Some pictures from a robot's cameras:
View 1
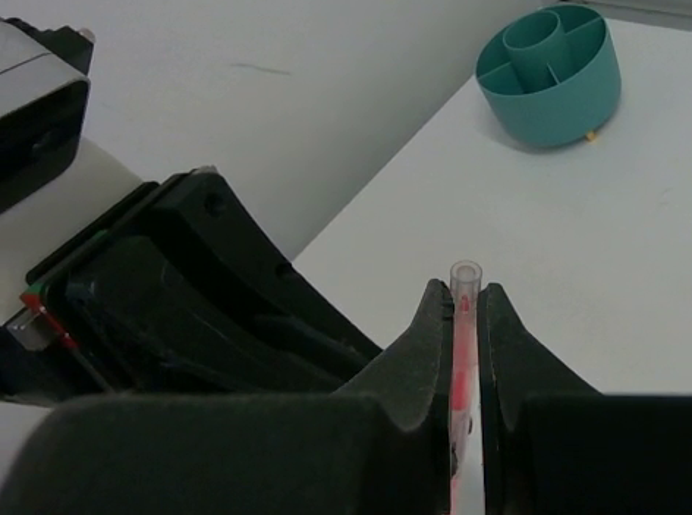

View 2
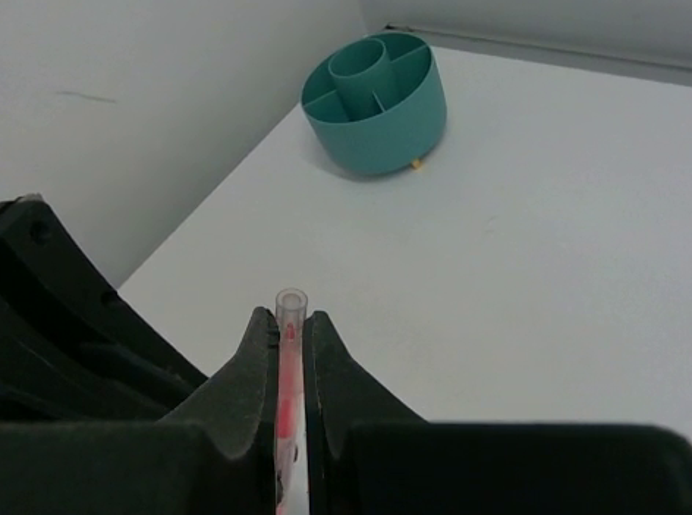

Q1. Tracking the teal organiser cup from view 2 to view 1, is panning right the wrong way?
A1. no

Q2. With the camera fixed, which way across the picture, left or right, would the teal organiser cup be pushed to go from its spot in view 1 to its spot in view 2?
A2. left

